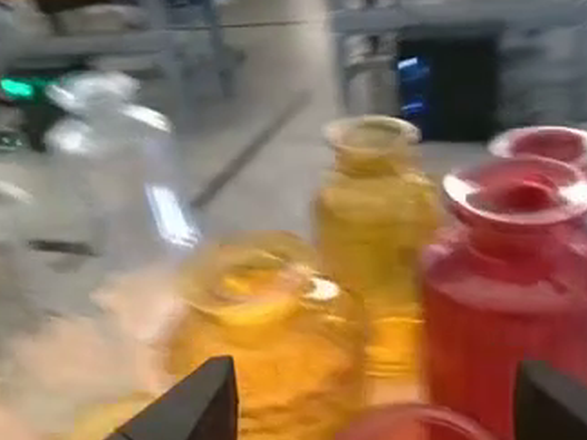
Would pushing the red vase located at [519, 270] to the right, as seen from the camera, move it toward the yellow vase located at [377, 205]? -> no
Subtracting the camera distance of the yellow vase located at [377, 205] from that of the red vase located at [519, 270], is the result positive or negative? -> negative
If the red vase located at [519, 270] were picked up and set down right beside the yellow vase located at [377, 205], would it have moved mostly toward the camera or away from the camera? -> away from the camera
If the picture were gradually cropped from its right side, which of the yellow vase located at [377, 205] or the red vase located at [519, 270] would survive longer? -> the yellow vase
